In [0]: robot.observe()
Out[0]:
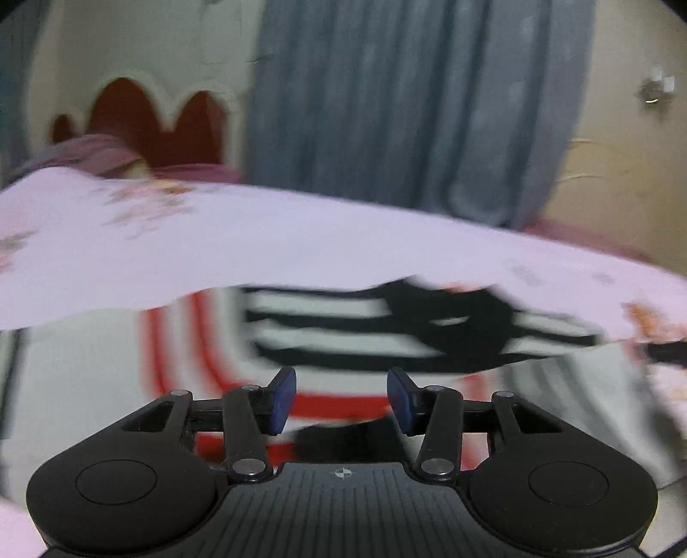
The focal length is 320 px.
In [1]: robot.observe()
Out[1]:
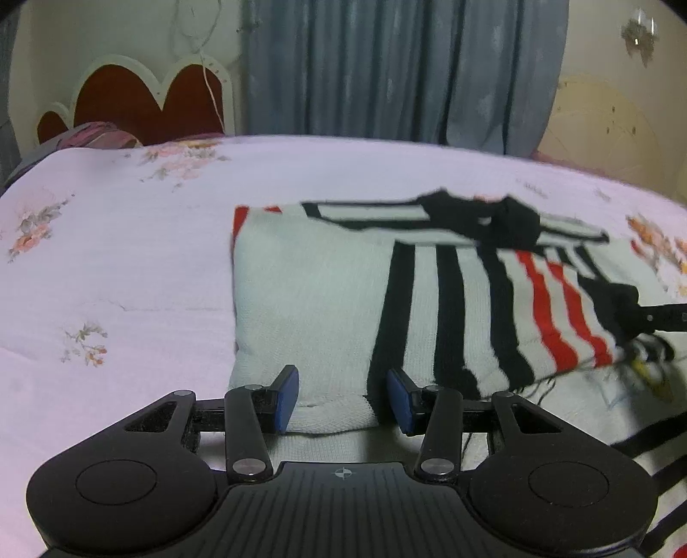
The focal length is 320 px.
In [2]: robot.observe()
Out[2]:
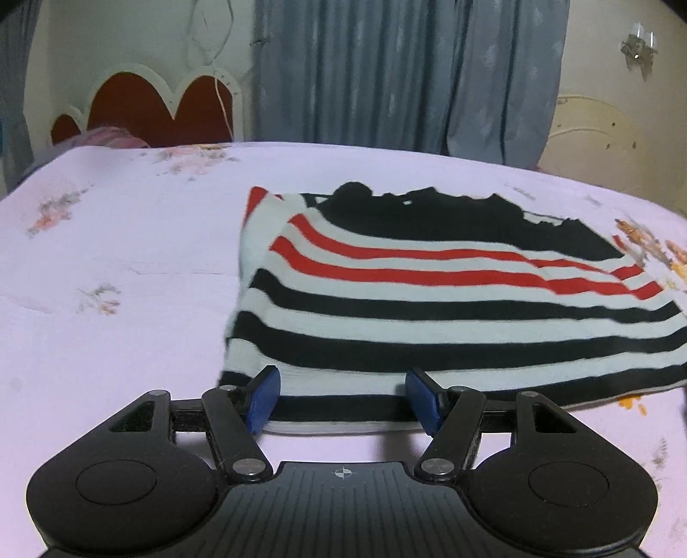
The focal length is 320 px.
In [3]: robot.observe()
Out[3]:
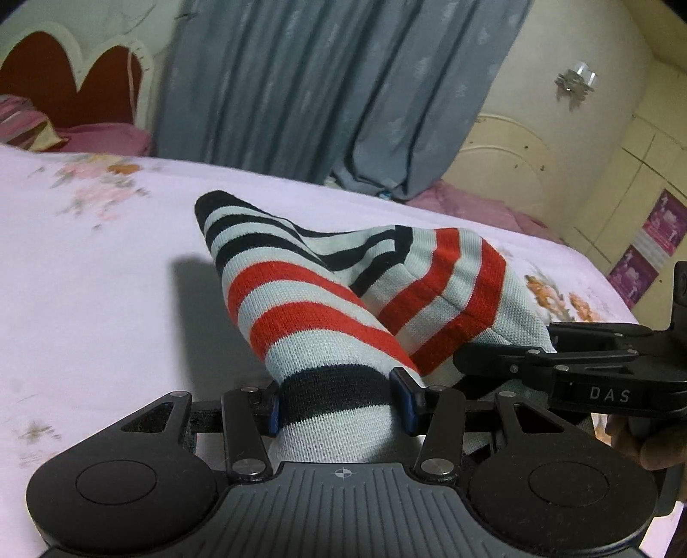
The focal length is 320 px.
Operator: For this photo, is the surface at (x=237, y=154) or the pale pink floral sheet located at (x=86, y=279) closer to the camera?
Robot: The pale pink floral sheet located at (x=86, y=279) is in front.
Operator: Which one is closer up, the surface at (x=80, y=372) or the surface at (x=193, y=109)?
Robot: Should be the surface at (x=80, y=372).
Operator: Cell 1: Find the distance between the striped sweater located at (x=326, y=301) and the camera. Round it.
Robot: 0.20 meters from the camera.
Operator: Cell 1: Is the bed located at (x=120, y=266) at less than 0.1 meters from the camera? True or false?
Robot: false
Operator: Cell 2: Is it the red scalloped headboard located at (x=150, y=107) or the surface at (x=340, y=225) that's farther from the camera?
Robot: The red scalloped headboard located at (x=150, y=107), I'd say.
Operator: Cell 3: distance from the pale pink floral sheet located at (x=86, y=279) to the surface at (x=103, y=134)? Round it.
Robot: Around 1.32 meters.
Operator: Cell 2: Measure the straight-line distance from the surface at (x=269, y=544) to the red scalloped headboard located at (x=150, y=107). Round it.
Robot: It comes to 1.91 meters.
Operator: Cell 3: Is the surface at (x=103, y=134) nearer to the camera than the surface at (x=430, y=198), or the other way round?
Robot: It's the surface at (x=103, y=134).
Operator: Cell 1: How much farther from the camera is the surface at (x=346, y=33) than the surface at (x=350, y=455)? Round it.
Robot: The surface at (x=346, y=33) sits 0.91 meters further back.
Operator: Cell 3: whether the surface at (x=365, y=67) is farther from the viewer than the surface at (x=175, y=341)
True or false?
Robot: true
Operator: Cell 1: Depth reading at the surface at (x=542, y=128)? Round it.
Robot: It's roughly 1.25 meters from the lens.
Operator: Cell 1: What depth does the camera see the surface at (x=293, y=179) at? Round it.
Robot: Somewhere near 0.36 meters.
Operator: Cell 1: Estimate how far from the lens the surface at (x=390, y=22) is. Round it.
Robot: Maybe 1.01 meters.
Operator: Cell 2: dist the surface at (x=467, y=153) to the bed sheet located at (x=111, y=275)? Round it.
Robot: Around 1.62 meters.
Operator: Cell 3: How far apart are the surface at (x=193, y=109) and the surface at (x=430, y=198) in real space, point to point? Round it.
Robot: 1.28 meters
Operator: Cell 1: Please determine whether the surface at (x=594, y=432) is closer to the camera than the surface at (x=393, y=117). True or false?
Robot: true
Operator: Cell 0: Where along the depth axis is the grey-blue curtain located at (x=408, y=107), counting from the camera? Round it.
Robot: Somewhere near 1.23 meters.
